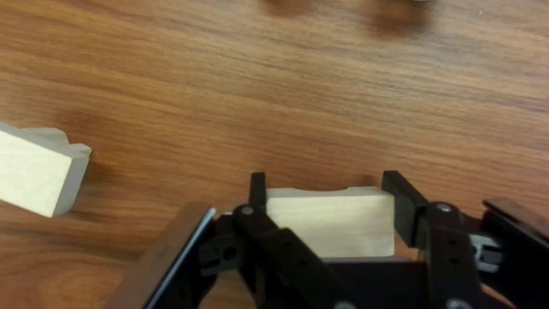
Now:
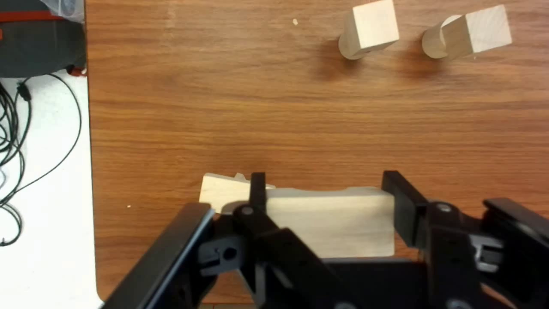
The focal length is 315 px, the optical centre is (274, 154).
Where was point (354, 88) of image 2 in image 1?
[271, 20]
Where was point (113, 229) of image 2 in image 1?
out of view
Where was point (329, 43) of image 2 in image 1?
out of view
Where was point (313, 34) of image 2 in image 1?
out of view
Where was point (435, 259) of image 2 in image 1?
on the gripper
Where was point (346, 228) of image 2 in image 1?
moved
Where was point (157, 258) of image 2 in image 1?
on the gripper
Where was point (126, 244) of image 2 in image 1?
out of view
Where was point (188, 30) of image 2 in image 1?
out of view
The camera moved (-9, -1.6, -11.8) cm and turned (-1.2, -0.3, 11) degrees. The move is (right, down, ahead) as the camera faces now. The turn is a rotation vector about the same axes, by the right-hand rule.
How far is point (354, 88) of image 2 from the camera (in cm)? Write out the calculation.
Match in image 1: (271, 20)
Lens distortion: small
Without the rotation = (271, 20) rotated by (1.2, 0.3, -11) degrees = (246, 15)
Disparity in x = 246 - 354 = -108 px
Pixels from centre = 246 - 274 = -28 px
Depth = (focal length * move right - pixels from centre * move ahead) / disparity = (315 * (-9) - (-28) * (-11.8)) / (-108) = (-2835 - 330.4) / (-108) = -3165.4 / (-108) = 29.3 cm
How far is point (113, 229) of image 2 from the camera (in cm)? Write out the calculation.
Match in image 1: out of view, so can't triangulate
Depth ~ 31.0 cm
